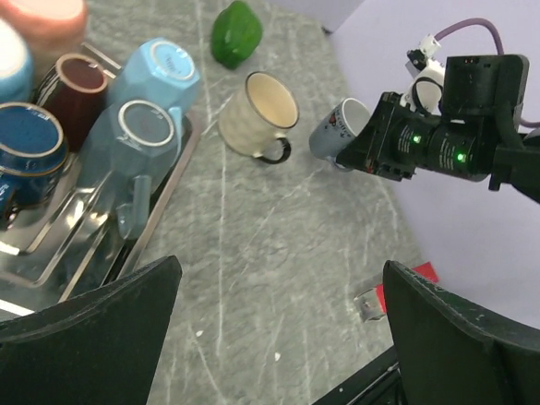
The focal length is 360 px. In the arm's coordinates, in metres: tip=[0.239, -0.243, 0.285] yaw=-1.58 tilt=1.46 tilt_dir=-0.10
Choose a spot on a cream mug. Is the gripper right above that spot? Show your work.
Cream mug: at (259, 115)
Going straight down, the gripper lands at: (102, 358)
Error right in the picture ≈ 0.086 m
Error up in the picture ≈ 0.294 m
Picture right, in the arm's axes = (cos(yaw), sin(yaw)) = (cos(-1.58), sin(-1.58)) = (-0.009, -1.000)
Picture up, in the arm's axes = (-sin(yaw), cos(yaw)) = (1.000, -0.009)
Move = error right × picture right + error up × picture up = 0.086 × (-0.009, -1.000) + 0.294 × (1.000, -0.009) = (0.293, -0.089) m
New position = tip + move = (0.239, -0.243) + (0.293, -0.089) = (0.532, -0.332) m
Length of the move = √(0.293² + (-0.089)²) = 0.306 m
Lined up (within 0.02 m)? 0.306 ≥ 0.02, so no
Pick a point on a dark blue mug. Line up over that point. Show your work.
Dark blue mug: at (33, 147)
Going straight down, the gripper lands at: (102, 358)
Error right in the picture ≈ -0.109 m
Error up in the picture ≈ 0.134 m
Picture right, in the arm's axes = (cos(yaw), sin(yaw)) = (cos(-1.58), sin(-1.58)) = (-0.009, -1.000)
Picture up, in the arm's axes = (-sin(yaw), cos(yaw)) = (1.000, -0.009)
Move = error right × picture right + error up × picture up = -0.109 × (-0.009, -1.000) + 0.134 × (1.000, -0.009) = (0.135, 0.108) m
New position = tip + move = (0.239, -0.243) + (0.135, 0.108) = (0.374, -0.135) m
Length of the move = √(0.135² + 0.108²) = 0.173 m
Lined up to begin with (within 0.02 m)? 0.173 ≥ 0.02, so no
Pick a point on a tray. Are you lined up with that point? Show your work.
Tray: at (62, 249)
Going straight down, the gripper lands at: (102, 358)
Error right in the picture ≈ -0.062 m
Error up in the picture ≈ 0.090 m
Picture right, in the arm's axes = (cos(yaw), sin(yaw)) = (cos(-1.58), sin(-1.58)) = (-0.009, -1.000)
Picture up, in the arm's axes = (-sin(yaw), cos(yaw)) = (1.000, -0.009)
Move = error right × picture right + error up × picture up = -0.062 × (-0.009, -1.000) + 0.090 × (1.000, -0.009) = (0.091, 0.061) m
New position = tip + move = (0.239, -0.243) + (0.091, 0.061) = (0.330, -0.182) m
Length of the move = √(0.091² + 0.061²) = 0.110 m
Lined up (within 0.02 m)? 0.110 ≥ 0.02, so no
